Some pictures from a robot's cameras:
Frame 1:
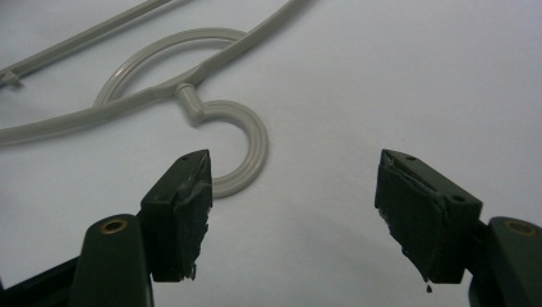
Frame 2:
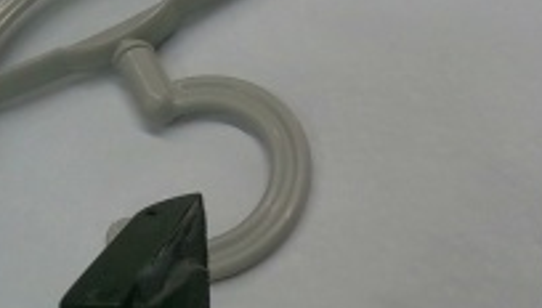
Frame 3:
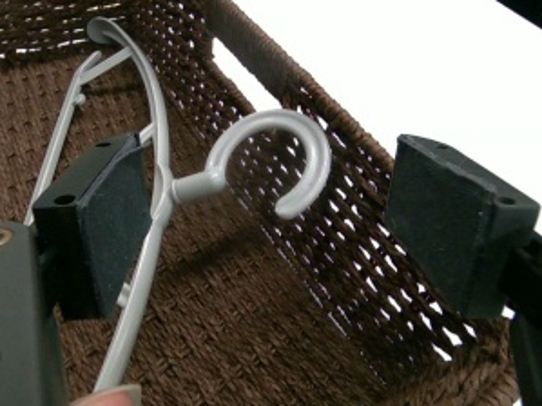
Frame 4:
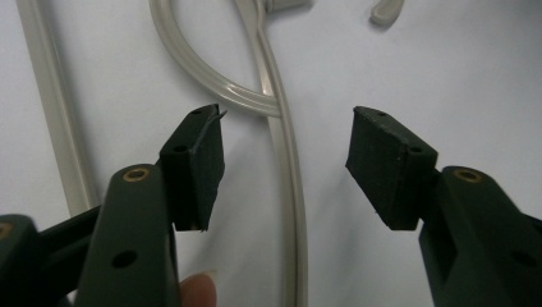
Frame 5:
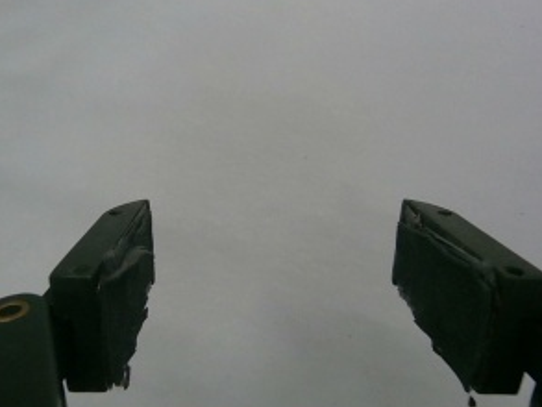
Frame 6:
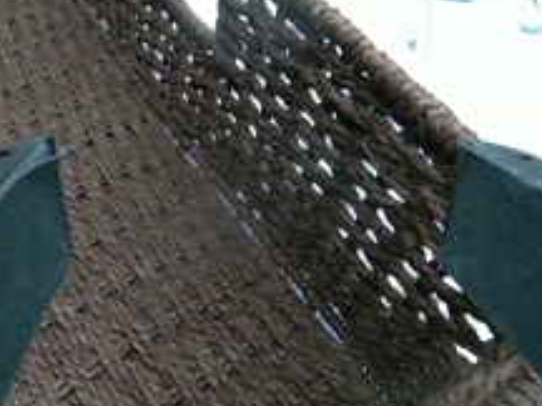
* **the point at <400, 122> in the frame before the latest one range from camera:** 191 millimeters
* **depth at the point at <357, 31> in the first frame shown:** 211 millimeters
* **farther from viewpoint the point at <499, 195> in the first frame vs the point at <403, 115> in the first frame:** the point at <403, 115> in the first frame
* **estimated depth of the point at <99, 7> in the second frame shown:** 221 millimeters
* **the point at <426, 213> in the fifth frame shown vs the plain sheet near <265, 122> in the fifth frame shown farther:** the plain sheet near <265, 122> in the fifth frame shown
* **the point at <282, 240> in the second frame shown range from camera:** 162 millimeters
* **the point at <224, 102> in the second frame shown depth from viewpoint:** 186 millimeters
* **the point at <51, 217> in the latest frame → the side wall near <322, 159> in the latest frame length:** 102 millimeters
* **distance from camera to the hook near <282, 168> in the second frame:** 171 millimeters
